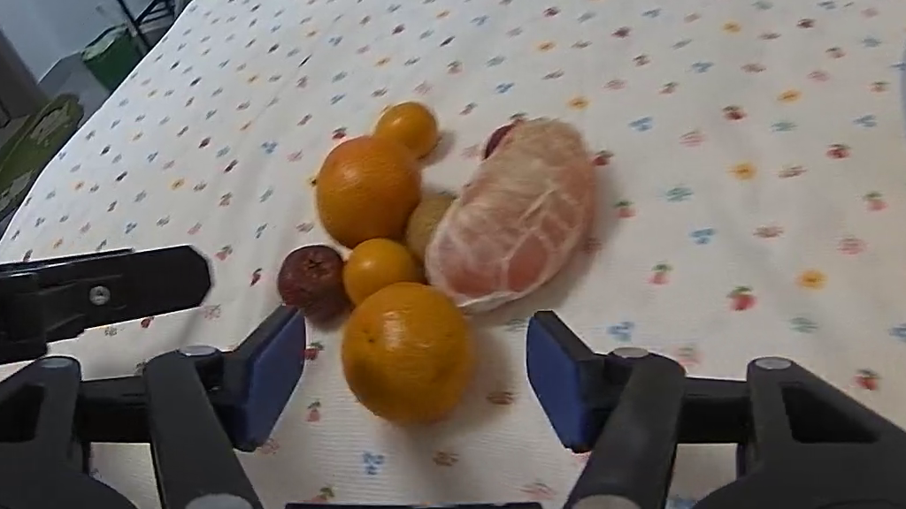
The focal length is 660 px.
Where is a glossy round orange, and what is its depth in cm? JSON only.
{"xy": [407, 121], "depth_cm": 26.3}
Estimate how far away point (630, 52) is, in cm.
27.9
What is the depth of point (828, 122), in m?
0.21
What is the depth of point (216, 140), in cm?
34.3
